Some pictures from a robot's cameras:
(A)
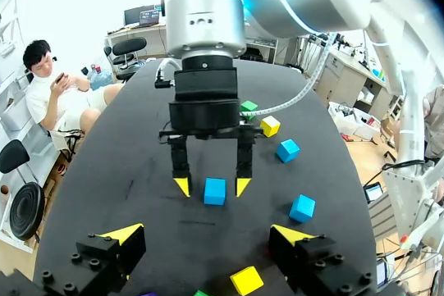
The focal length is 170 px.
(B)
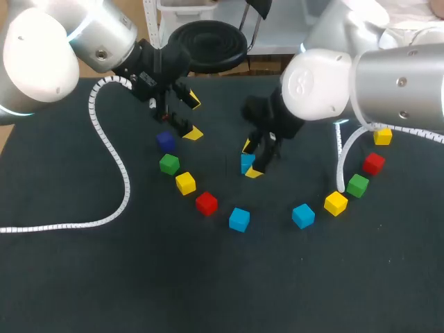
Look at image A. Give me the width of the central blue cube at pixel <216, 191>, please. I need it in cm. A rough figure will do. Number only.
3
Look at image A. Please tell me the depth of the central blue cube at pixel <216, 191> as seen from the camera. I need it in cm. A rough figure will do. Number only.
25
